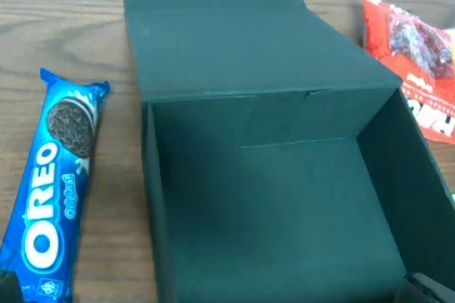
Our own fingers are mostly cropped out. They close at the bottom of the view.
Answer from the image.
How far is the box lid laterally from where the fingertips are?
0.8 inches right.
How far does the arm still need to advance before the fingertips are even with the Oreo packet near <40, 239>?
5.4 inches.
Is the box lid still farther away than 29 inches along the line the tool tip is pointing? (Y/N)
N.
